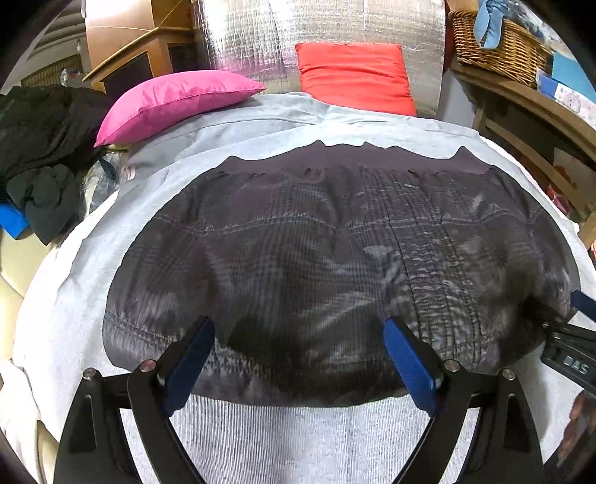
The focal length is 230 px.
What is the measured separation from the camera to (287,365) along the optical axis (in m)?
0.116

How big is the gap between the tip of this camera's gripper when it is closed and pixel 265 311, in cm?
1.9

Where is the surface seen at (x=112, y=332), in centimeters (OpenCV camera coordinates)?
(-14.9, 6.1, 13.4)

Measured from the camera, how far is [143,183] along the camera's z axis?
1.300 ft

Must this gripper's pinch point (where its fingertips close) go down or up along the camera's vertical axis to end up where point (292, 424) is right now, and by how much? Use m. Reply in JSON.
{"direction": "down", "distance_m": 0.083}

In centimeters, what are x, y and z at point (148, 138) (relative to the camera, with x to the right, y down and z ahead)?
(-36.9, -29.4, 42.9)

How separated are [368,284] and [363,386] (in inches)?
2.47

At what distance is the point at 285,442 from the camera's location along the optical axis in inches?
4.80

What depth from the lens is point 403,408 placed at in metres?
0.125

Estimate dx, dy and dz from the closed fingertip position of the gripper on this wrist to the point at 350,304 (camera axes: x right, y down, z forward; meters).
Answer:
(0.032, -0.006, 0.001)

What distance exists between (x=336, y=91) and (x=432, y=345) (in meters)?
0.742

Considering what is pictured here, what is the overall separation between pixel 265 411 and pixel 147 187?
0.451 meters

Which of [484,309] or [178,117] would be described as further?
[178,117]

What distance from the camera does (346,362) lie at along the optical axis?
0.372 ft

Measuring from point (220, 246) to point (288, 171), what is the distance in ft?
0.395

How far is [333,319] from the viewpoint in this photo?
5.01 inches

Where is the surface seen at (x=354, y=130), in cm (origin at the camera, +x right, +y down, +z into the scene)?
(12.6, -27.4, 43.4)

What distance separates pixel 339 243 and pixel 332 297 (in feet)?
0.147

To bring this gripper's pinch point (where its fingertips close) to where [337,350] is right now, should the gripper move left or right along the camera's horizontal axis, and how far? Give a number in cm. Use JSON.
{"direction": "right", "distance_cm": 2.2}

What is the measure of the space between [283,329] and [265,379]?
0.103 feet

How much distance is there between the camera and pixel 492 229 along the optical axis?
0.154m

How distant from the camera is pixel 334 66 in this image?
575 mm

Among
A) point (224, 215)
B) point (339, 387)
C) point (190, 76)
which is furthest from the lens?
point (190, 76)

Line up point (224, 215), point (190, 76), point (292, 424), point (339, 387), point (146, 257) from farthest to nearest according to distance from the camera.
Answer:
point (190, 76)
point (224, 215)
point (146, 257)
point (292, 424)
point (339, 387)

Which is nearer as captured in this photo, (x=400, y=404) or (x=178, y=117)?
(x=400, y=404)

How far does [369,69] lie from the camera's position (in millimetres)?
554

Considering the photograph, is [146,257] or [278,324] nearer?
[278,324]
